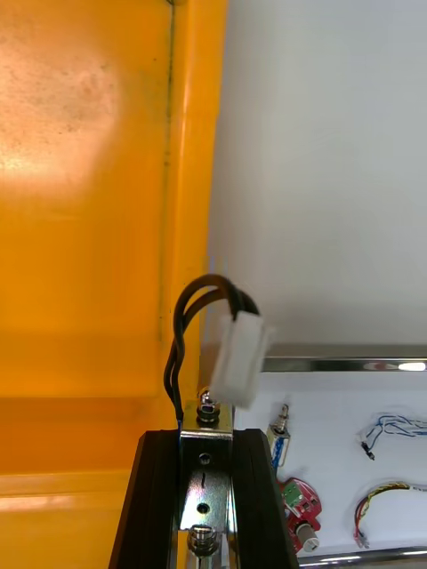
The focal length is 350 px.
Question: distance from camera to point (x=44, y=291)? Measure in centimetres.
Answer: 23.5 cm

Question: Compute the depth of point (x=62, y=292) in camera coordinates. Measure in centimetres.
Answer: 23.7 cm

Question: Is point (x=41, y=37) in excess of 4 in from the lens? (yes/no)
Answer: yes

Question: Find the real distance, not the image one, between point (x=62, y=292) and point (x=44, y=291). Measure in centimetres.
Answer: 1.2 cm

